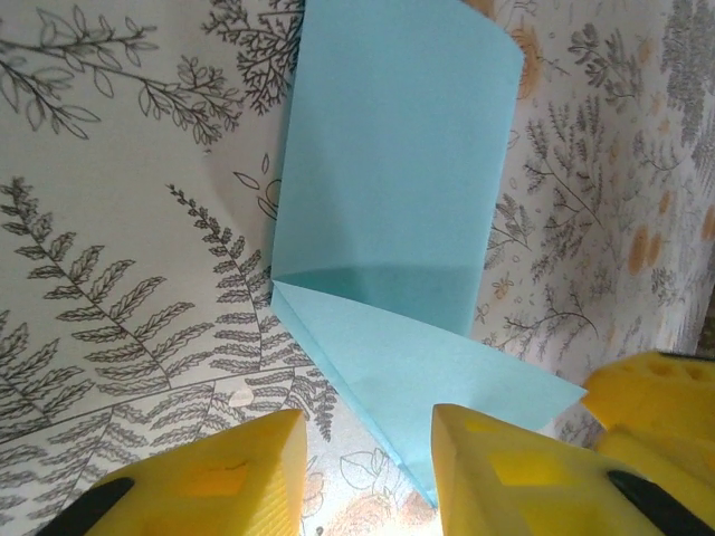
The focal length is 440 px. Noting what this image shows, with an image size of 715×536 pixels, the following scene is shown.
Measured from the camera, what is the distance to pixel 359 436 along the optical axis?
6.27 inches

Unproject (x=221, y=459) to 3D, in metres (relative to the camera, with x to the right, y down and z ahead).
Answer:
(-0.023, 0.031, 0.071)

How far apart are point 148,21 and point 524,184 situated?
6.43 inches

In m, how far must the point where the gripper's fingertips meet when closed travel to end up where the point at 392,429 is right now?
0.077

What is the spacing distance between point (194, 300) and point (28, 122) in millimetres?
49

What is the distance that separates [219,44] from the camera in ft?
0.326

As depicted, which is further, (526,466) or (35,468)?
(35,468)

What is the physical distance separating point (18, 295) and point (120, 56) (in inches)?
2.03

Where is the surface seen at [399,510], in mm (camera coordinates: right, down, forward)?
(16, 105, 187)

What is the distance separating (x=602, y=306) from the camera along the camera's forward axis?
30.3cm

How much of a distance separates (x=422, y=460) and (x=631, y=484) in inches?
5.15

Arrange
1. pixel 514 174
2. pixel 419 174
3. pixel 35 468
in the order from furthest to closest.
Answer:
pixel 514 174 > pixel 419 174 > pixel 35 468

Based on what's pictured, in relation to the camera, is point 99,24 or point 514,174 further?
point 514,174

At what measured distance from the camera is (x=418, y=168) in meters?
0.148

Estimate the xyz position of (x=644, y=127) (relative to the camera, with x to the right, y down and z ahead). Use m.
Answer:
(0.188, -0.094, 0.287)

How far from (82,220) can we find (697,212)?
1.711 feet

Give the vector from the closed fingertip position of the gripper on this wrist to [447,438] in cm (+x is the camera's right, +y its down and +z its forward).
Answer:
(1.4, -0.4, -1.6)

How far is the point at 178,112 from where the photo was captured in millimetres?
96

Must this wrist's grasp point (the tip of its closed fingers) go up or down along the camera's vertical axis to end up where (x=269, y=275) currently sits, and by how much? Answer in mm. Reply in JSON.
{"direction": "up", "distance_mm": 33}

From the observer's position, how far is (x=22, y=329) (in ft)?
0.281

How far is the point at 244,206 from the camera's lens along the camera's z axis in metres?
0.111

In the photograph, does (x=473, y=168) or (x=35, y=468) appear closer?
(x=35, y=468)

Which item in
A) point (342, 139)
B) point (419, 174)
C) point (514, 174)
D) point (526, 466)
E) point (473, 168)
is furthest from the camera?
point (514, 174)

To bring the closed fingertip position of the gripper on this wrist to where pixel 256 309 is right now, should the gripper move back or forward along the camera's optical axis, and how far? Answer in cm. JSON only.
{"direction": "forward", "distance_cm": 2.6}

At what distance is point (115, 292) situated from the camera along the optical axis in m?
0.096

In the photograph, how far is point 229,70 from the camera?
0.102m

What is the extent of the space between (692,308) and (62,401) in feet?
2.021
